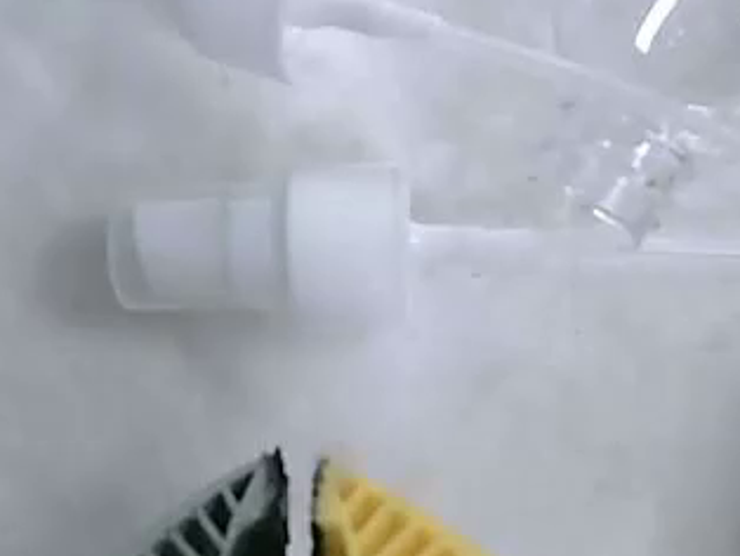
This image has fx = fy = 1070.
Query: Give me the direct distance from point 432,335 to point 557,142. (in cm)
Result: About 3.4 cm apart.
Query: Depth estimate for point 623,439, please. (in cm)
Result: 15.7 cm or so.
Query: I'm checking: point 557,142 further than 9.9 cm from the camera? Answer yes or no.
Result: Yes.
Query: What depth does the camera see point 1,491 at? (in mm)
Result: It's 155 mm away.
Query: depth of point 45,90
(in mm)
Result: Around 158 mm.
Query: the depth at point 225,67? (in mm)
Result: Depth: 159 mm.
